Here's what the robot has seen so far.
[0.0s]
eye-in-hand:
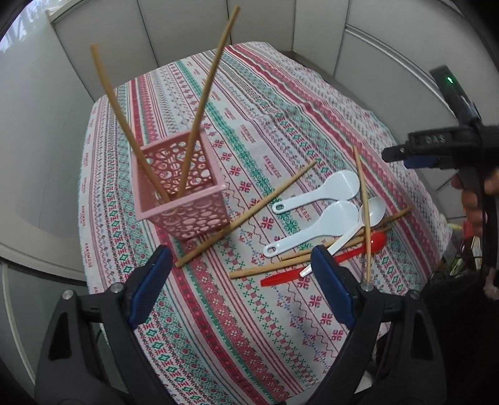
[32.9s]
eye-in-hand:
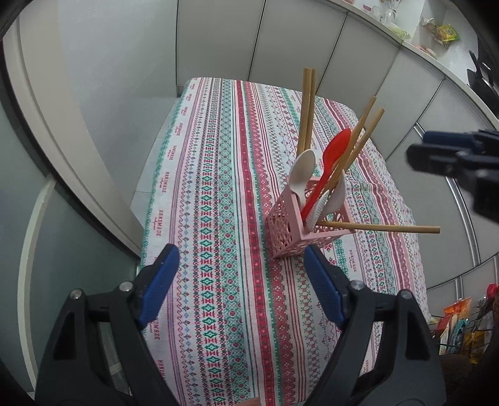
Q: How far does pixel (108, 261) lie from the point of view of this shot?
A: About 28.7 centimeters
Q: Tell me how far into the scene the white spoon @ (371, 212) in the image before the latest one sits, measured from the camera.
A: About 22.9 centimeters
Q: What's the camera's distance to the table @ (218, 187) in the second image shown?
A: About 31.6 centimeters
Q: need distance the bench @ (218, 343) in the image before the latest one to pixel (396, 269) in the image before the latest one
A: About 25.2 centimeters
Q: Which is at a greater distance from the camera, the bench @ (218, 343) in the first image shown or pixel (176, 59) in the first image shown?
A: Pixel (176, 59) in the first image shown
